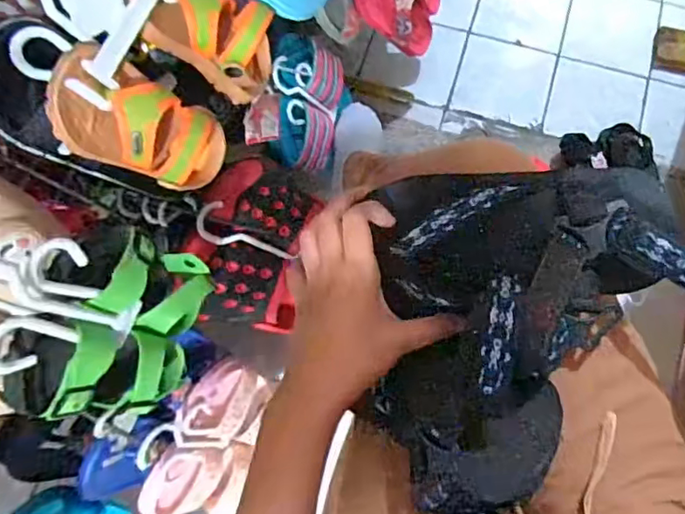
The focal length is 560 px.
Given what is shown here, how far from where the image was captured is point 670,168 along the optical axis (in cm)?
103.5

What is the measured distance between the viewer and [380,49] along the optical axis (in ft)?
3.937

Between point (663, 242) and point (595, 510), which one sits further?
point (595, 510)

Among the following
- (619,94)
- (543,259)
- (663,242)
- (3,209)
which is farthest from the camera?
(619,94)

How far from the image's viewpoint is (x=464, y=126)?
1122 millimetres

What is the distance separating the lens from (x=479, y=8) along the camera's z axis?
1178 mm

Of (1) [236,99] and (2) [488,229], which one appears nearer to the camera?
(2) [488,229]

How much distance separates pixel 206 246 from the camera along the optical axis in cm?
69.7

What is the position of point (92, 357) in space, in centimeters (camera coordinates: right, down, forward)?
(-17.4, 6.8, 45.3)

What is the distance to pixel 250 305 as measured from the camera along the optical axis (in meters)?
0.759

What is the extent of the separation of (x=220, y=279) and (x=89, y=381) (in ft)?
0.904

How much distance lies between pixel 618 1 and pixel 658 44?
0.143 metres

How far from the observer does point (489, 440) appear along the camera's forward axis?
1.177 feet

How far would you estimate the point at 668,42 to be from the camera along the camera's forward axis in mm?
1077

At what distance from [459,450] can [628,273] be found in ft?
0.507

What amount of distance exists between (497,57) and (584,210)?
92.5 cm

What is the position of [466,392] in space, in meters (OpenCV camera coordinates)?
(0.082, 0.085, 0.363)

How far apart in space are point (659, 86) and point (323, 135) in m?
0.761

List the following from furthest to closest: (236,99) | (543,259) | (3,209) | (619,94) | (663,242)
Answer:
(619,94) > (236,99) > (3,209) > (543,259) > (663,242)

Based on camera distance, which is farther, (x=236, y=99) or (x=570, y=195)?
(x=236, y=99)

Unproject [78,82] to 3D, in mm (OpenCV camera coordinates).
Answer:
(-166, -115, 384)

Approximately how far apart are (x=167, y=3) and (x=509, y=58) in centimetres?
92.3

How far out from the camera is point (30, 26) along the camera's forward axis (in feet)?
1.345
